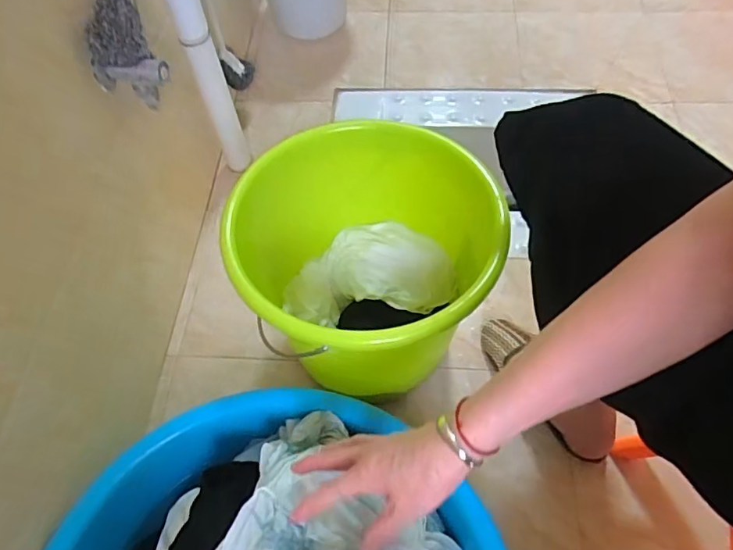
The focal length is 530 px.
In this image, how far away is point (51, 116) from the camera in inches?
22.17

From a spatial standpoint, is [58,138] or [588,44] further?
[588,44]

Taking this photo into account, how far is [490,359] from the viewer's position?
31.55 inches

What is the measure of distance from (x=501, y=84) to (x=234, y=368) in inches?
33.55

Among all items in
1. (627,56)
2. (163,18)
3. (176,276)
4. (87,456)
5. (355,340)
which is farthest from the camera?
(627,56)

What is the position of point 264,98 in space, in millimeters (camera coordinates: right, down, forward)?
(-227, -394, 1182)

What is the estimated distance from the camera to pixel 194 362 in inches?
32.99

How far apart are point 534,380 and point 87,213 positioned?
0.536 metres

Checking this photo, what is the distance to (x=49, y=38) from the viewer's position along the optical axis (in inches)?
22.09

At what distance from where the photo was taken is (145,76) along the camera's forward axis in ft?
2.111

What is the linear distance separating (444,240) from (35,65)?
0.520m

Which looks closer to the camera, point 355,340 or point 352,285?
point 355,340

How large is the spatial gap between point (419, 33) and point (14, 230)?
988 mm

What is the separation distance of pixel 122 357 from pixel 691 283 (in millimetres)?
647

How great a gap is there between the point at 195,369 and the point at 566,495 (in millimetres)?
572

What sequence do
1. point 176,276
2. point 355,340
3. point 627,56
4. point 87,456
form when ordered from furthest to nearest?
1. point 627,56
2. point 176,276
3. point 87,456
4. point 355,340

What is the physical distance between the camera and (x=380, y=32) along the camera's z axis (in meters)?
1.255

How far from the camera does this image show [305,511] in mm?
451

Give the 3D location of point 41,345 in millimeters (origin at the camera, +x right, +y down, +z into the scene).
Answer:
(-343, 74, 560)

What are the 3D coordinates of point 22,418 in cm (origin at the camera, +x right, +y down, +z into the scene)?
(-34.6, 14.4, 53.5)

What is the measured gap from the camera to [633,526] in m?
0.699

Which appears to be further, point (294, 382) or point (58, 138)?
point (294, 382)

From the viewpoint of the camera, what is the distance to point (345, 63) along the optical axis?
47.08 inches
